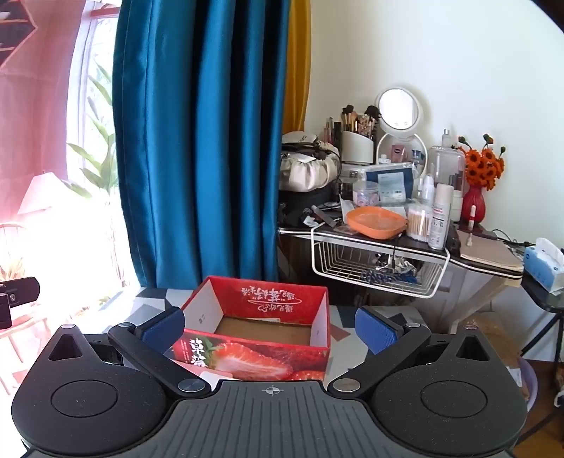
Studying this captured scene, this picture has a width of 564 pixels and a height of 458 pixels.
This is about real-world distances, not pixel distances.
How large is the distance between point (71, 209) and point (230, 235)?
0.645 meters

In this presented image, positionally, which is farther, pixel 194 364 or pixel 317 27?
pixel 317 27

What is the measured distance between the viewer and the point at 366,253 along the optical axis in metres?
0.797

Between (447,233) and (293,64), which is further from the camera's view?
(293,64)

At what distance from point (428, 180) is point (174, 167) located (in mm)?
764

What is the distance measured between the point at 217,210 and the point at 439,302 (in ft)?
3.420

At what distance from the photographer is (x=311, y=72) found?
0.968 meters

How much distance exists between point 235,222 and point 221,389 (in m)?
0.661

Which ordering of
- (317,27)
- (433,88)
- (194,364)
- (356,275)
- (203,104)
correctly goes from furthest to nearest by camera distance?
(317,27) → (433,88) → (356,275) → (203,104) → (194,364)

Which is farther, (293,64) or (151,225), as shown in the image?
(293,64)

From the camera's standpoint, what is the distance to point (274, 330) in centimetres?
64.6

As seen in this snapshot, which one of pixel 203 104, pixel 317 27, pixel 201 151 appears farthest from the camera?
pixel 317 27

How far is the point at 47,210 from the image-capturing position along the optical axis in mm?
674

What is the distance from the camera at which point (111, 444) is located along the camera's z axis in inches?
1.29

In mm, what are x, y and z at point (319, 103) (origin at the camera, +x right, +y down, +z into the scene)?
(209, -608, 987)

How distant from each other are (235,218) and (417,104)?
0.805 m

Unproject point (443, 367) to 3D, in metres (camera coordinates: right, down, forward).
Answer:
(0.047, 0.033, 0.055)

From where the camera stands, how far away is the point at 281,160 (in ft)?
2.223

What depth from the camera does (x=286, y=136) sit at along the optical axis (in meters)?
0.737

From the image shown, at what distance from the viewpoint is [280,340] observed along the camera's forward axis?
24.08 inches

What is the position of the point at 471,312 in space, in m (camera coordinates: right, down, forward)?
(0.678, 0.222, 0.678)

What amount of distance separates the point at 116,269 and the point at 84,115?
664 millimetres

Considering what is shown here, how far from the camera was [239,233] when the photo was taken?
0.716 metres
